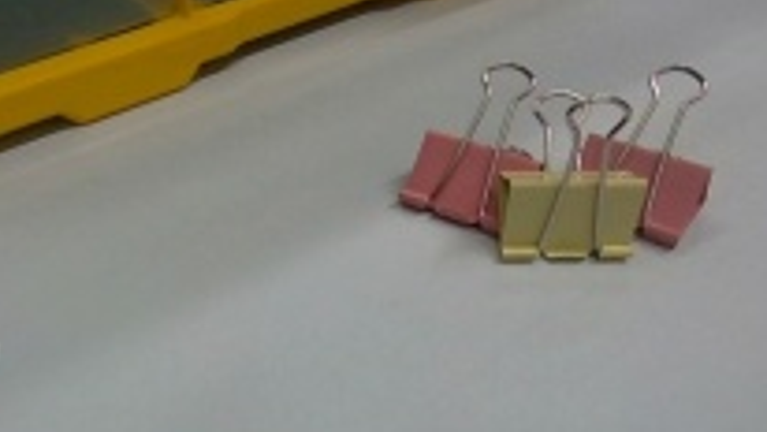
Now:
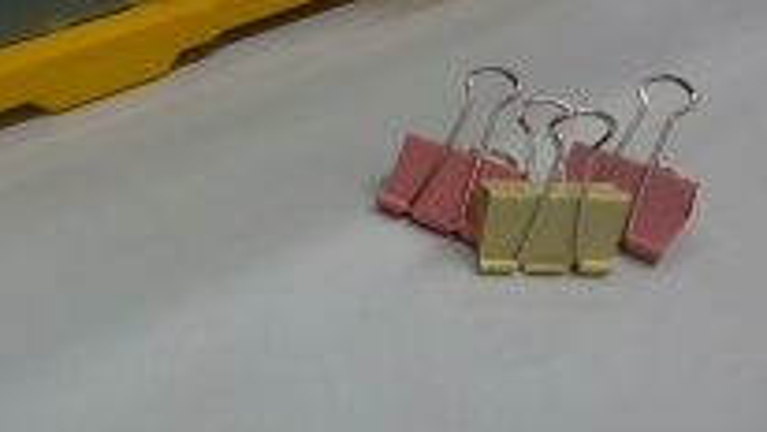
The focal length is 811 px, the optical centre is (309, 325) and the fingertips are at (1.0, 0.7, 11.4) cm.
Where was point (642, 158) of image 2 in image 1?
[656, 146]
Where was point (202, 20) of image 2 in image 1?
[223, 32]
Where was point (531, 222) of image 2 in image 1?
[551, 209]
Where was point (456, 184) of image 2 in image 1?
[475, 177]
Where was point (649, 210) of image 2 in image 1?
[665, 196]
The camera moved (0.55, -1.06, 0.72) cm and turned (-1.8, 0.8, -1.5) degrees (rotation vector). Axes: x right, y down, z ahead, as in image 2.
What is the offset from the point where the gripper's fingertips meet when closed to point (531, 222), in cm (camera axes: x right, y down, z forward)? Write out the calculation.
Match in image 1: (551, 209)
Lens distortion: small
Corrected for the turn = (551, 209) rotated by (1.8, -0.8, 1.5) degrees = (543, 190)
Shift in y = 190 - 222 = -32 px
Pixels from centre = 190 - 325 = -135 px
Depth = (focal length × move down - pixels from centre × move ahead) / shift = (811 × (-1.06) - (-135) × 0.72) / (-32) = (-859.66 - (-97.2)) / (-32) = -762.46 / (-32) = 23.8 cm
Right of the camera = (x - centre x) × depth / focal length = (531 - 309) × 23.8 / 811 = 6.5 cm
Down from the camera = (y - centre y) × depth / focal length = (222 - 325) × 23.8 / 811 = -3.0 cm
From the fingertips = (right, down, depth) - fingertips = (6.5, -3.0, 23.8) - (1.0, 0.7, 11.4) = (5.5, -3.7, 12.4) cm
Between the fingers? no
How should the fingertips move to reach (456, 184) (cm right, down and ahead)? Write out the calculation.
Match in image 1: (475, 177)
Lens distortion: small
Corrected for the turn = (475, 177) rotated by (1.8, -0.8, 1.5) degrees = (468, 155)
Shift in y = 155 - 184 = -29 px
Pixels from centre = 155 - 325 = -170 px
Depth = (focal length × move down - pixels from centre × move ahead) / shift = (811 × (-1.06) - (-170) × 0.72) / (-29) = (-859.66 - (-122.4)) / (-29) = -737.26 / (-29) = 25.4 cm
Right of the camera = (x - centre x) × depth / focal length = (456 - 309) × 25.4 / 811 = 4.6 cm
Down from the camera = (y - centre y) × depth / focal length = (184 - 325) × 25.4 / 811 = -4.4 cm
From the fingertips = (right, down, depth) - fingertips = (4.6, -4.4, 25.4) - (1.0, 0.7, 11.4) = (3.6, -5.1, 14.0) cm
Between the fingers? no
